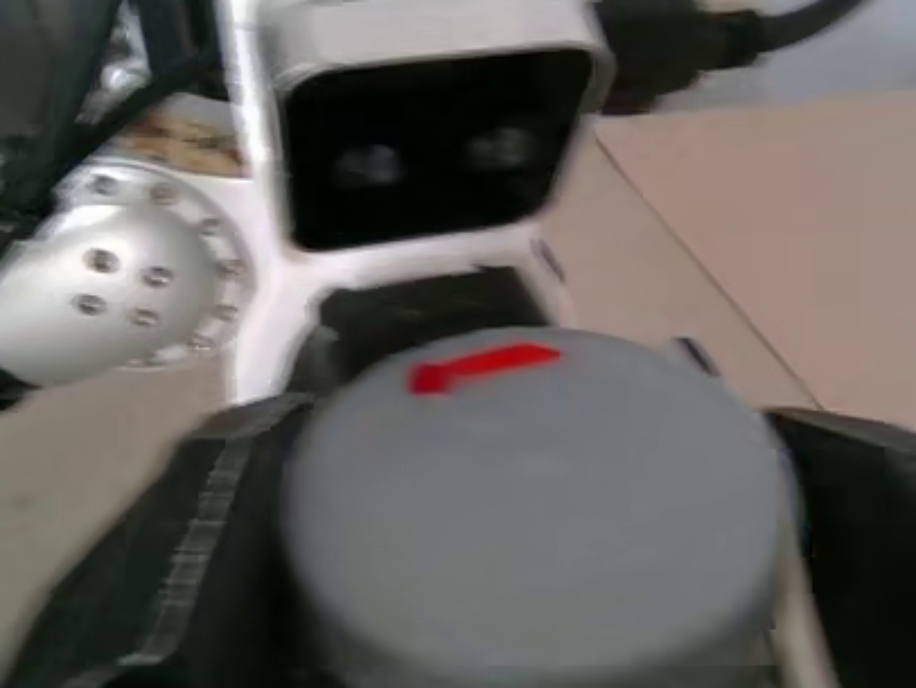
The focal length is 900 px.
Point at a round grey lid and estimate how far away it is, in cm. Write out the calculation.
Pixel: (535, 537)
Edge pixels: (285, 539), (777, 539)
Size in pixels = 777 - 285 = 492 px
Real size: about 4.1 cm
Depth = focal length * real size / size in pixels = 900 * 4.1 / 492 = 7.5 cm
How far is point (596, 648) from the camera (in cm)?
6.6
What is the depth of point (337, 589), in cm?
7.1
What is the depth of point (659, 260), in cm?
51.8
